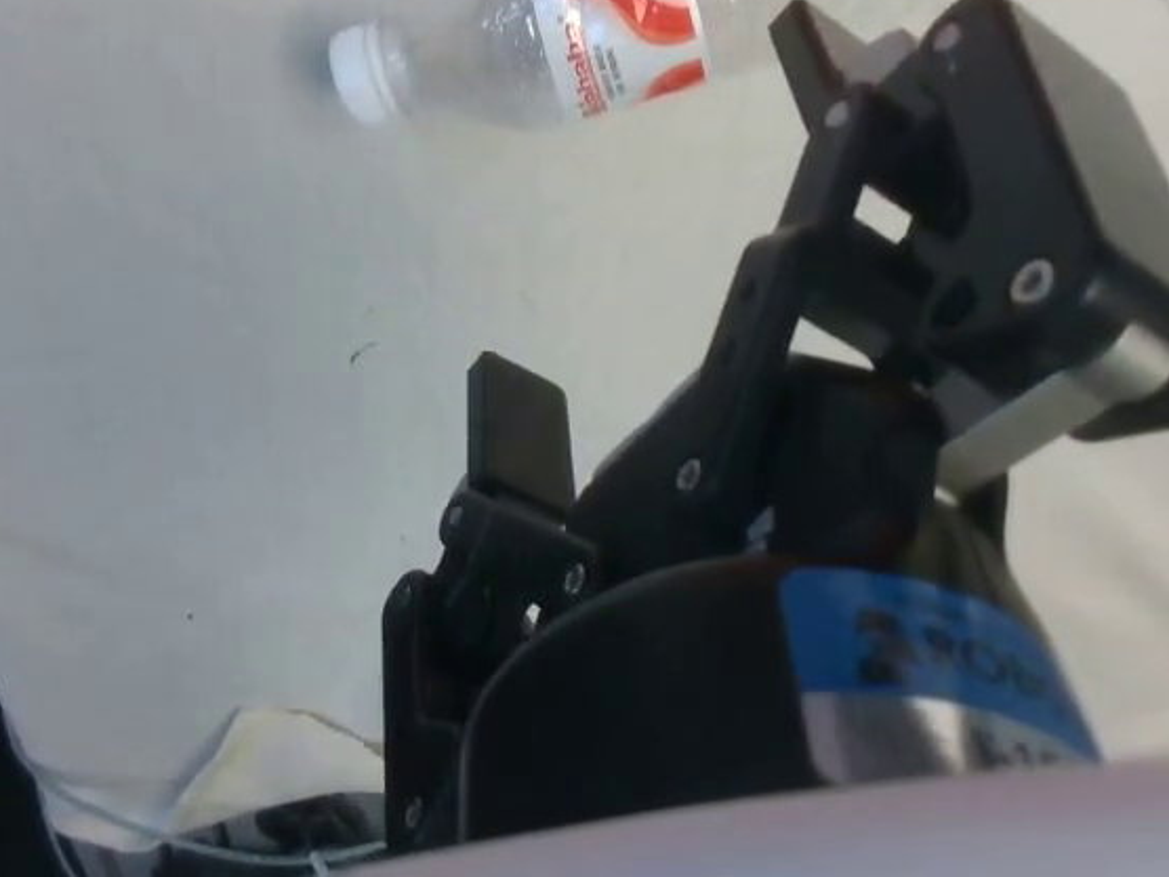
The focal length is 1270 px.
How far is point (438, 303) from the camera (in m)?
0.55
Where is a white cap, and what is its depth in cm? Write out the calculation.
Location: (356, 47)
Opposite edges: (350, 29), (373, 125)
Size in the image = √((373 - 350)² + (125 - 29)²) = 99 px
Physical size ≈ 3.2 cm
Depth = focal length × physical size / size in the image = 1270 × 3.2 / 99 = 41.1 cm
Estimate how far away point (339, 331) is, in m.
0.56
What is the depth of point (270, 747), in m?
0.77
